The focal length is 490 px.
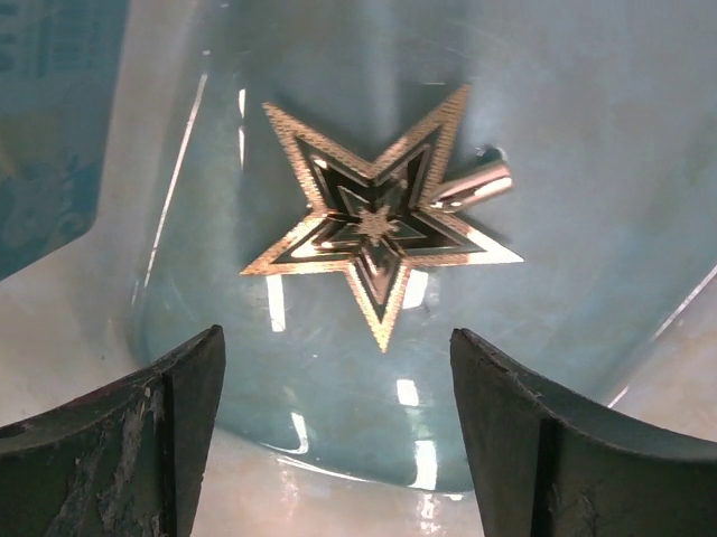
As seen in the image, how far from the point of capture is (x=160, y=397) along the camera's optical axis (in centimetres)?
9.5

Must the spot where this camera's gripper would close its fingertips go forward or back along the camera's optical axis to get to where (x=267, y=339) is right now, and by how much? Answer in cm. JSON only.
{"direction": "forward", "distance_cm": 3.9}

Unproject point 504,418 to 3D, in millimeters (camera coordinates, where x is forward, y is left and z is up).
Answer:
(100, -30, -31)

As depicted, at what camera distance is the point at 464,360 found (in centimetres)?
13.3

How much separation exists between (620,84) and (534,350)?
99 millimetres

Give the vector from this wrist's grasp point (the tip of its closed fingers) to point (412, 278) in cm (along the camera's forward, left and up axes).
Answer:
(2.7, -2.6, 1.8)

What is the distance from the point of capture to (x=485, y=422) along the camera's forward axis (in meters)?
0.113

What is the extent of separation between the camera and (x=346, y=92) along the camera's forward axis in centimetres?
14.8

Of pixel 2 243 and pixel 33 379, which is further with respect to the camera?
pixel 33 379

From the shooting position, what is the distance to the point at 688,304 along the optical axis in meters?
0.183

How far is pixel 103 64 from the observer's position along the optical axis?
114mm

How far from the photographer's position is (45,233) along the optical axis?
118 mm

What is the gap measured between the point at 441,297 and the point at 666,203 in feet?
0.269

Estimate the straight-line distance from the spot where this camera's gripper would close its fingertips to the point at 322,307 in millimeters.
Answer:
34

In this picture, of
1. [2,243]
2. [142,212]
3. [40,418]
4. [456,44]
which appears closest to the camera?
[40,418]

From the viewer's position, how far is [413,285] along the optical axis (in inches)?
7.01

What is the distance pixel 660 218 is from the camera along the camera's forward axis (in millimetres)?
167

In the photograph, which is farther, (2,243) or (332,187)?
(332,187)

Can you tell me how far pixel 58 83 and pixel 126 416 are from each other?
0.237ft

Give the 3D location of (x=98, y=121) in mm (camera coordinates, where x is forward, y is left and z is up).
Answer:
(121, 66, 37)

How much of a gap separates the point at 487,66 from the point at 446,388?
0.123 meters

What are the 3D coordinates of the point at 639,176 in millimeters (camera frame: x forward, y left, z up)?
(161, -93, 30)

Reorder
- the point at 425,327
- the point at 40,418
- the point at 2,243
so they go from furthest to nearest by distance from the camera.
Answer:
1. the point at 425,327
2. the point at 2,243
3. the point at 40,418

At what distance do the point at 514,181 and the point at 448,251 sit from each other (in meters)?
0.032

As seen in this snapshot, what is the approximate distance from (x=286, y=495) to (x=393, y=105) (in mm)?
181

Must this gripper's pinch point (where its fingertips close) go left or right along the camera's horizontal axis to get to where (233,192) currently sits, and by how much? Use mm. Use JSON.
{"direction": "left", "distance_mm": 35}

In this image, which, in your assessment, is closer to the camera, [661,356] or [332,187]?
[332,187]
